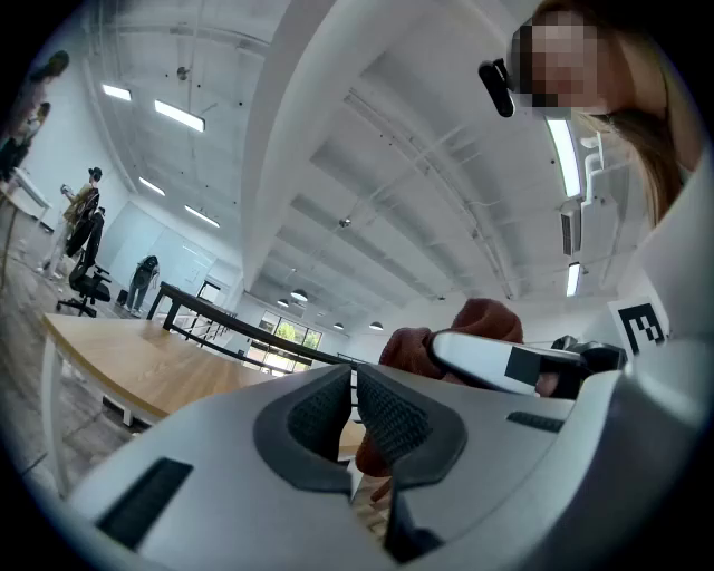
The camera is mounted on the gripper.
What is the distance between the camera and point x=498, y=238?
~2.73 meters
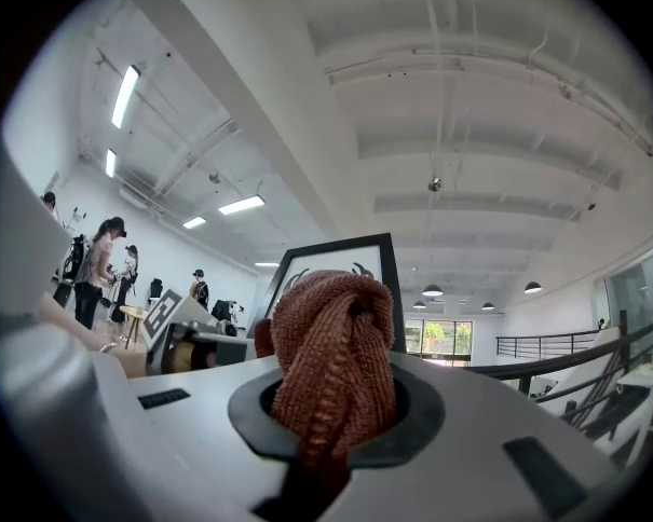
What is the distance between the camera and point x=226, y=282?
~6.88 meters
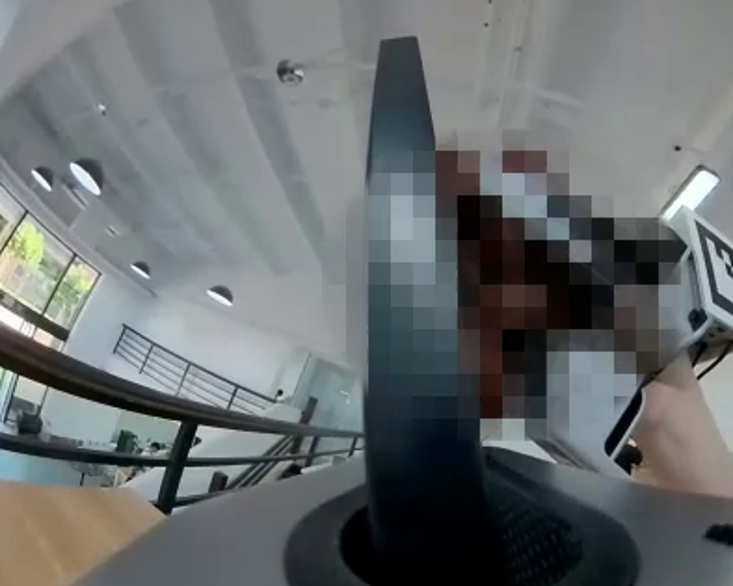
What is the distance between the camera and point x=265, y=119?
~3.38 meters
